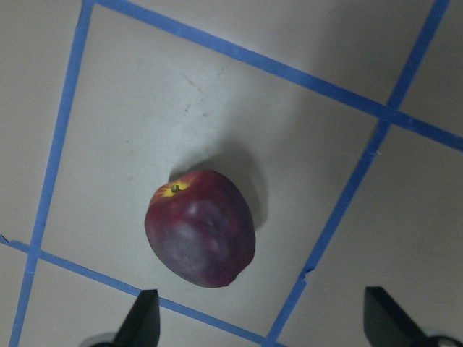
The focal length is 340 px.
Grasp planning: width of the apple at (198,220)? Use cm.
7.4cm.
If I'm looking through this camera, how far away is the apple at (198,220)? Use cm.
22.6cm.
